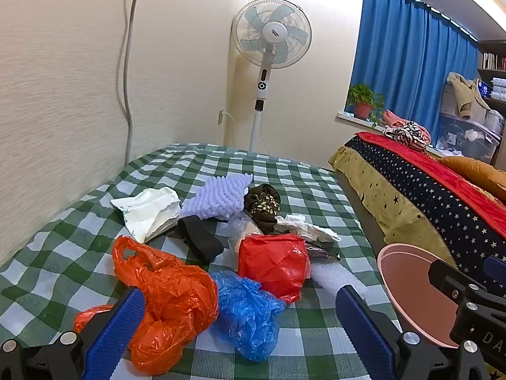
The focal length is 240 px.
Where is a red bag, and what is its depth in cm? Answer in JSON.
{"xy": [277, 261], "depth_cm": 24.0}
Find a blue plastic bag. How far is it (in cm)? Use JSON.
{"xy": [246, 322], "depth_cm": 18.3}
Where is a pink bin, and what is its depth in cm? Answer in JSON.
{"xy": [423, 311], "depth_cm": 37.9}
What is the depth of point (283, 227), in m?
0.341
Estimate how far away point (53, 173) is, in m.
0.259
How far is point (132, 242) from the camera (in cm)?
23.5
